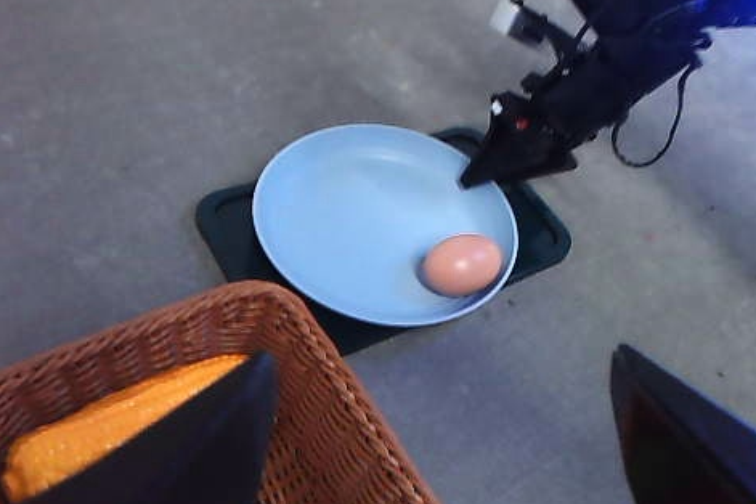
Q: If the yellow corn cob gets picked up only if it is not closer to the camera than the egg near x=463, y=264, does the yellow corn cob get picked up?
A: No
Q: In the OpenGL convention, where the camera looks down the negative z axis, which object has the more negative z value, the egg near x=463, y=264 or the yellow corn cob?
A: The egg
Q: A vertical partition drawn in the image halfway between the egg near x=463, y=264 and the yellow corn cob splits the picture in two. Which part holds the egg near x=463, y=264: right or left?
A: Right
Q: If the picture loses rows of pixels from its top, does the egg near x=463, y=264 outlast the yellow corn cob?
A: No
Q: If you cut the picture in two and binned the half without the yellow corn cob, which half, right or left, did you bin?
A: Right
